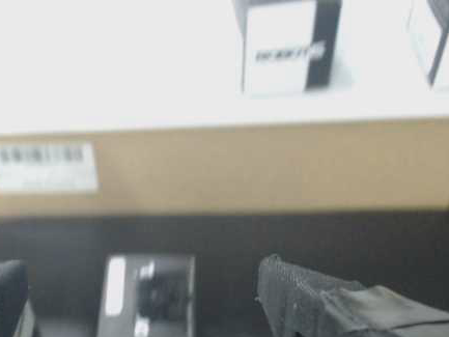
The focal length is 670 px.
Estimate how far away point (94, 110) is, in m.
0.379
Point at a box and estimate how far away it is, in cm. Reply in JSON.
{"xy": [288, 35], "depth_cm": 34.0}
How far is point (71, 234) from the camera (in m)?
0.461
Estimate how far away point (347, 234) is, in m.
0.442
